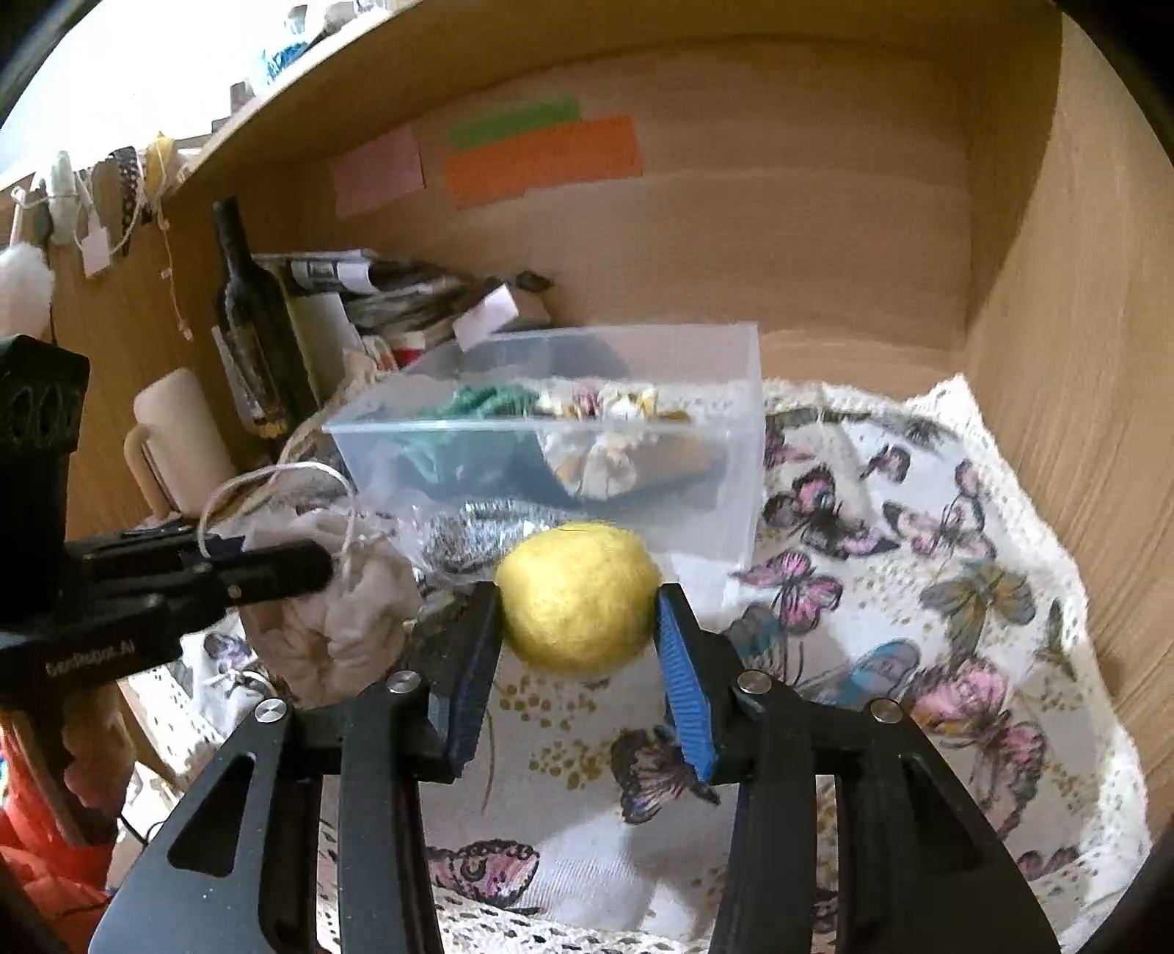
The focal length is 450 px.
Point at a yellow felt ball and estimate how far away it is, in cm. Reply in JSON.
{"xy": [577, 588], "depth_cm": 10.6}
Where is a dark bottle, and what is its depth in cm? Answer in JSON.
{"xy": [254, 316], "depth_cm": 29.9}
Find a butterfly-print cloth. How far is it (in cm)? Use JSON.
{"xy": [907, 574], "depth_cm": 16.6}
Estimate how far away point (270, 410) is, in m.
0.336
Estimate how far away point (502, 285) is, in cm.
36.9
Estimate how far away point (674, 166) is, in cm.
30.9
